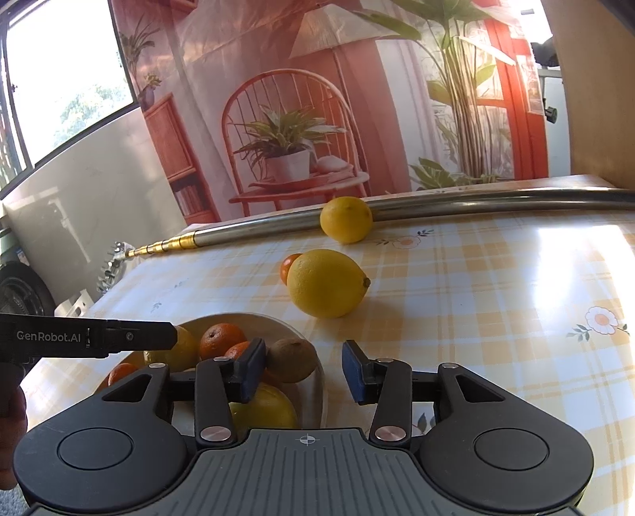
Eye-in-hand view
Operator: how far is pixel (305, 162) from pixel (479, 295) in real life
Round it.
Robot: 27 in
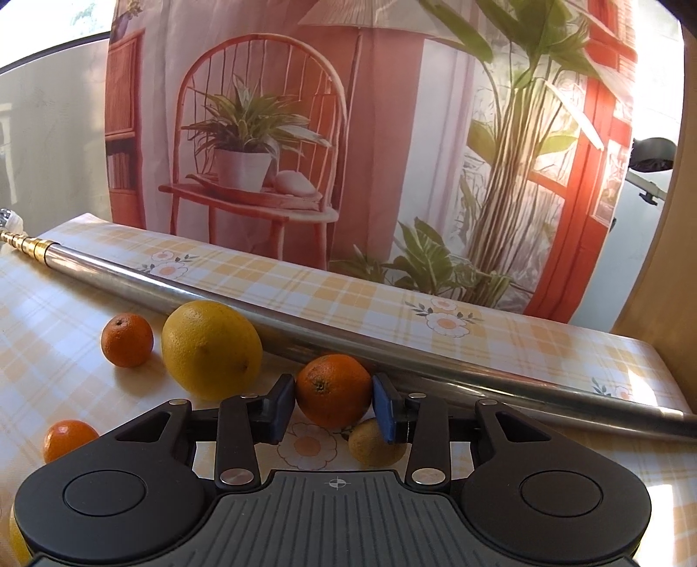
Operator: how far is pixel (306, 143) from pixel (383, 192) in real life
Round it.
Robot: 7 in
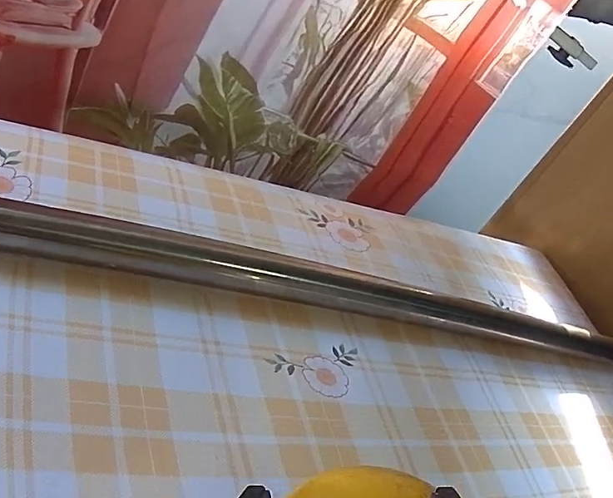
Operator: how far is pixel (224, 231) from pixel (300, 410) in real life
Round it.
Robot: 6 in
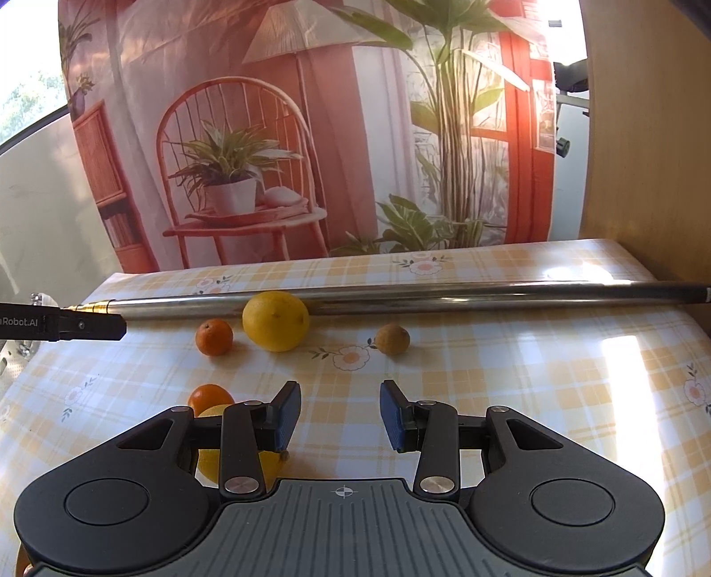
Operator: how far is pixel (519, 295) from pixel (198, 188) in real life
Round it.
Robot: 29 in
